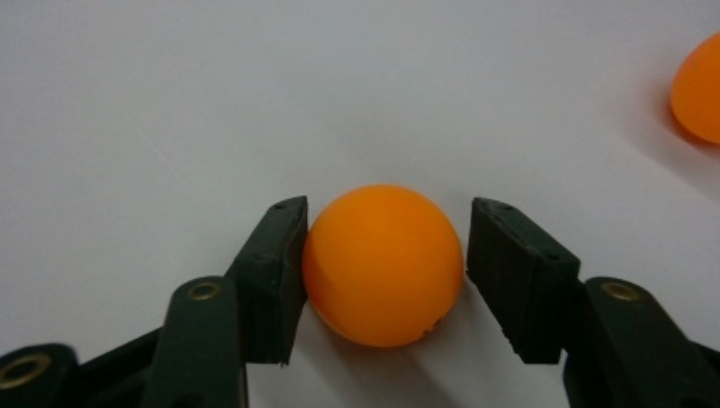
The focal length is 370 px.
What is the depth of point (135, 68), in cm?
14.2
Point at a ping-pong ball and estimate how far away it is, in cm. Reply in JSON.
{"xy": [382, 267], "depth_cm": 7.8}
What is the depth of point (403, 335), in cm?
7.9
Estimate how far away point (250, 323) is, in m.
0.068
